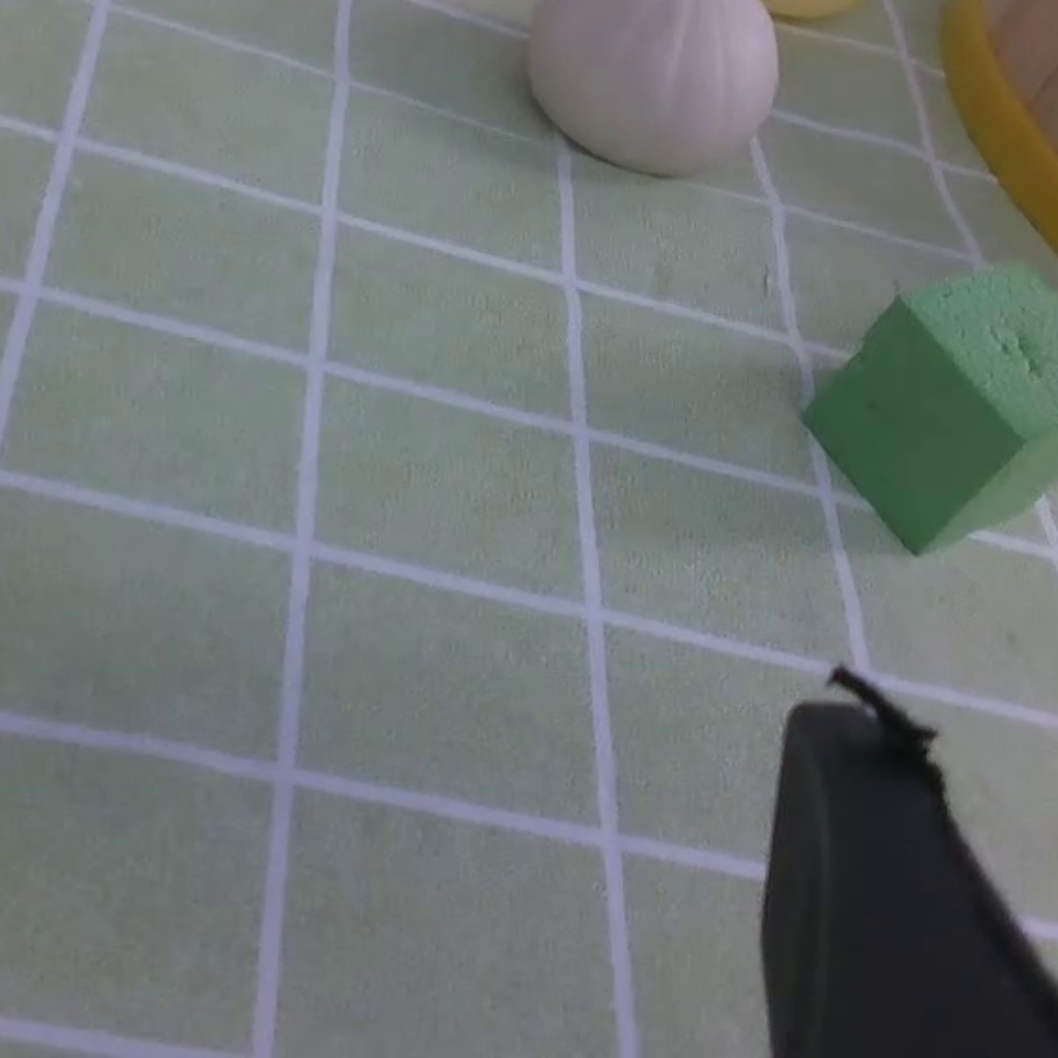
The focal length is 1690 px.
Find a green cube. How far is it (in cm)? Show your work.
Pixel: (978, 389)
Edges: (885, 313), (1043, 491)
Apparent span = sqrt((1043 - 885)^2 + (491 - 313)^2) = 238 px
Physical span ≈ 4.3 cm
Distance = focal length * physical span / apparent span = 1690 * 4.3 / 238 = 30.5 cm
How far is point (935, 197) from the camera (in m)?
0.380
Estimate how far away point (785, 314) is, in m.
0.332
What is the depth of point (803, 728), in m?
0.110
